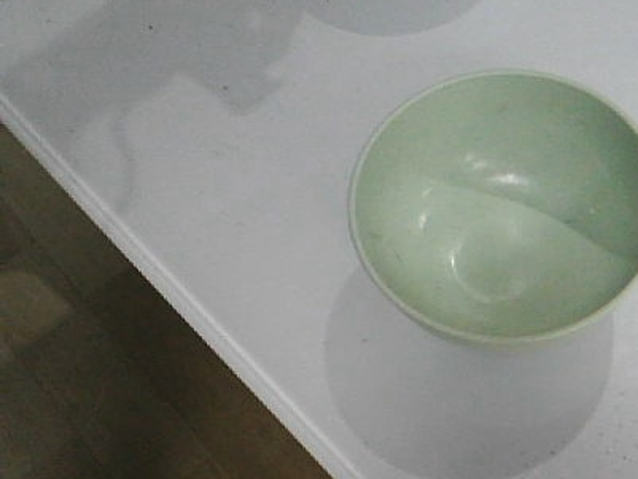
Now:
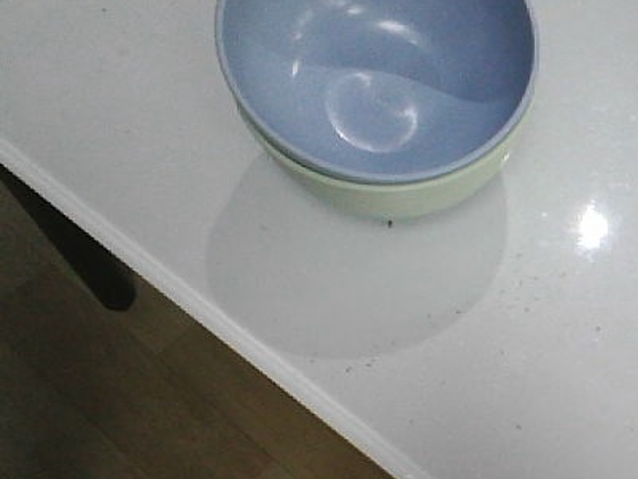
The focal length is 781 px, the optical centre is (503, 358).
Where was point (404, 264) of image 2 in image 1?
[502, 395]
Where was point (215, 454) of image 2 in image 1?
[290, 456]
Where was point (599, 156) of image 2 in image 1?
out of view
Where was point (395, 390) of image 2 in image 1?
out of view
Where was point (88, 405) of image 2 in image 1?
[176, 395]
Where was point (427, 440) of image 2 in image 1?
out of view
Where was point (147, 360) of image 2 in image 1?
hidden
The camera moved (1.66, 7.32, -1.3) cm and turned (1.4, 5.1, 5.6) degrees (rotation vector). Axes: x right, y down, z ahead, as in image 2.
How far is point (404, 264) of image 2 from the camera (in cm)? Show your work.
In image 1: (502, 395)
Lens distortion: small
Corrected for the turn = (502, 395) rotated by (-1.4, -5.1, -5.6) degrees = (437, 418)
Parallax in y = 418 − 264 = 154 px
Pixels from centre = 418 − 358 = 60 px
Depth = (focal length × move down − pixels from centre × move ahead) / parallax = (781 × 7.32 − 60 × (-1.3)) / 154 = (5716.92 − (-78)) / 154 = 5794.92 / 154 = 37.6 cm
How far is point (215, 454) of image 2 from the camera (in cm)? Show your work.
In image 1: (290, 456)
Lens distortion: small
Corrected for the turn = (290, 456) rotated by (-1.4, -5.1, -5.6) degrees = (224, 503)
Parallax in y = 503 − 454 = 49 px
Pixels from centre = 503 − 358 = 145 px
Depth = (focal length × move down − pixels from centre × move ahead) / parallax = (781 × 7.32 − 145 × (-1.3)) / 49 = (5716.92 − (-188.5)) / 49 = 5905.42 / 49 = 120.5 cm
